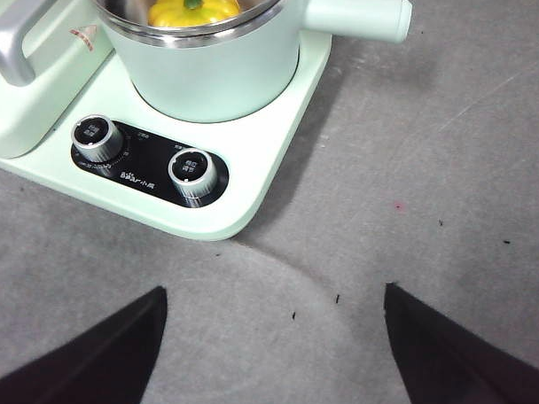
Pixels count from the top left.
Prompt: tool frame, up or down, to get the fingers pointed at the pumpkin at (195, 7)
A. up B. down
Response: A

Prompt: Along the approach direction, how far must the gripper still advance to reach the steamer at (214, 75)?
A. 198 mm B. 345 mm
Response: A

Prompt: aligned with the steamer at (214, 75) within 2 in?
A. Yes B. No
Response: B

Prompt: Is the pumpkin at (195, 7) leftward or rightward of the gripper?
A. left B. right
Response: A

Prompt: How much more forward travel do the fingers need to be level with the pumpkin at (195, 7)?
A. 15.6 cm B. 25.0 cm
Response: B

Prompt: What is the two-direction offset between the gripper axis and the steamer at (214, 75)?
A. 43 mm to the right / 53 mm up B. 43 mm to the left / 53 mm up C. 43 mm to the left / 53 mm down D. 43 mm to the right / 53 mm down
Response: B

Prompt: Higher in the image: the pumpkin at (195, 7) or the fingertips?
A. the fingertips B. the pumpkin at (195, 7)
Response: B

